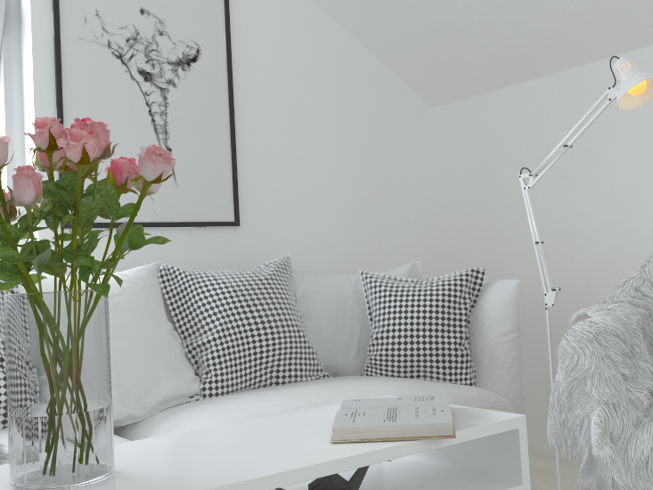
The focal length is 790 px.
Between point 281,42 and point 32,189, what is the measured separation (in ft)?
7.92

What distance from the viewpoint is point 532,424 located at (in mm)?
3497

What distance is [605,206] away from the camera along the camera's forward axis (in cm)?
316

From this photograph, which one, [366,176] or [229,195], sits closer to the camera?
[229,195]

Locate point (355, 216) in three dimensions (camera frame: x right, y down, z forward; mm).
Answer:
(132, -129, 3630)

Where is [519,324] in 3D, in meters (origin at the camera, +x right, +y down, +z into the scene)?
(0.66, 0.27, 2.68)

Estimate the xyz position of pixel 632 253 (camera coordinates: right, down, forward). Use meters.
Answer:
(1.20, 0.03, 3.06)

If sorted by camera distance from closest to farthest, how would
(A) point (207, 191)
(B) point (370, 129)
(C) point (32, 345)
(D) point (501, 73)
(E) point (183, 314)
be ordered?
(C) point (32, 345)
(E) point (183, 314)
(A) point (207, 191)
(D) point (501, 73)
(B) point (370, 129)

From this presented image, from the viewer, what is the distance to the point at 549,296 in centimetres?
237

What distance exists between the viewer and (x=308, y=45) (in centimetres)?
354

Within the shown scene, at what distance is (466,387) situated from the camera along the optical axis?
260 cm

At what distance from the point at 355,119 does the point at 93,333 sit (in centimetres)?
254

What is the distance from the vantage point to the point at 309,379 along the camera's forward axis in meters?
2.70

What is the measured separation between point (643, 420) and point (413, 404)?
520 millimetres

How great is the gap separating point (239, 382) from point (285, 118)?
4.41 ft

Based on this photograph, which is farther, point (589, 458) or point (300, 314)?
point (300, 314)

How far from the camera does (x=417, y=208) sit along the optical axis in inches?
152

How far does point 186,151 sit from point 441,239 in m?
1.42

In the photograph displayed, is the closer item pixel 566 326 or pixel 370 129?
pixel 566 326

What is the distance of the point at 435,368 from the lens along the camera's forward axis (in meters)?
2.69

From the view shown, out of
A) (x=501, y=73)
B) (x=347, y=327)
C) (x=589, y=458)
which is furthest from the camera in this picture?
(x=501, y=73)

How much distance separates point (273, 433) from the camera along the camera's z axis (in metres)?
1.59

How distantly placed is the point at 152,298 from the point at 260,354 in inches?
15.4
